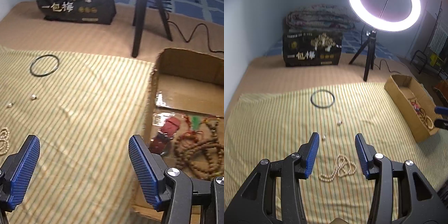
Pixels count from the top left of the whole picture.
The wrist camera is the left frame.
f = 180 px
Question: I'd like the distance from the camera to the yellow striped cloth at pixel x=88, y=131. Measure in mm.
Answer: Looks like 277 millimeters.

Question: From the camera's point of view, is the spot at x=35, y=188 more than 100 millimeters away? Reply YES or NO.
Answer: YES.

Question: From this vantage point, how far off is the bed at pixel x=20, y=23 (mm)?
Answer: The camera is 485 millimeters from the bed at pixel x=20, y=23.

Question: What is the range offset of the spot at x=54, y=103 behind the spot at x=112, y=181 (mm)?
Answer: by 73 millimeters

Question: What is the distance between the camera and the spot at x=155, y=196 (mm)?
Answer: Depth: 72 millimeters.

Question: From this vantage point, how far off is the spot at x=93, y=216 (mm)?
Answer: Approximately 209 millimeters.

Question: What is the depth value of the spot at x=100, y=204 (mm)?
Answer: It's 218 millimeters away.

